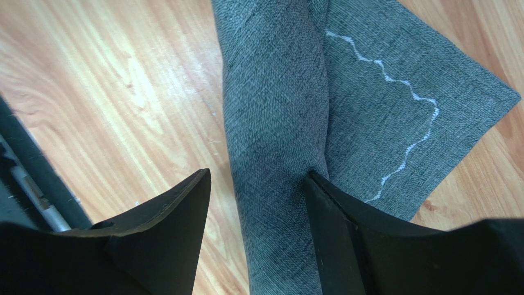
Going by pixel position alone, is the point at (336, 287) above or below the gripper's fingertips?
below
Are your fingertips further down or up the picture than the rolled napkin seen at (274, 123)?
down
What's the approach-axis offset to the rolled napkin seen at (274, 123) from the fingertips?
0.8 cm
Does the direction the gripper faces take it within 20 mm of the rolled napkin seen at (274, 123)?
no
